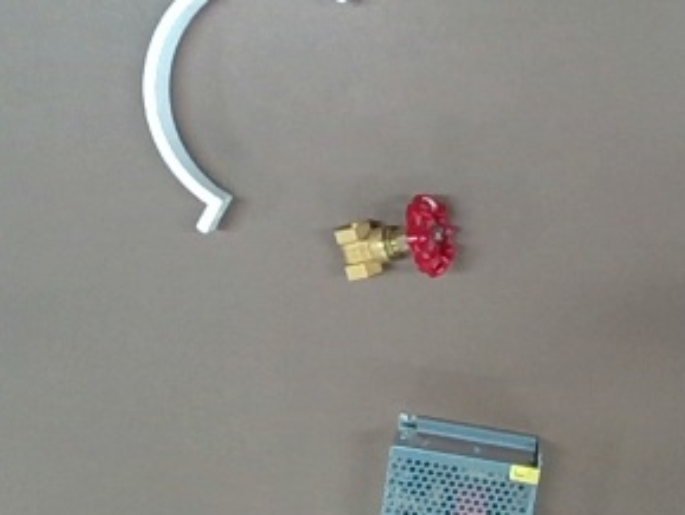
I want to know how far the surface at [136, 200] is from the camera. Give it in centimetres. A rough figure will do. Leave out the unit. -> 64
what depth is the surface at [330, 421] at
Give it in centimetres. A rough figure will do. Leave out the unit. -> 65
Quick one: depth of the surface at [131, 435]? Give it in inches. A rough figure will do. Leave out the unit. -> 27
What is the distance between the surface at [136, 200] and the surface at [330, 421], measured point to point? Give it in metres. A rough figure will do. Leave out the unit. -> 0.20
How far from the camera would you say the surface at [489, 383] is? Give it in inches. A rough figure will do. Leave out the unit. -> 24
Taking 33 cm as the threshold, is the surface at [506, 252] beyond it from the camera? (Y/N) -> Y.
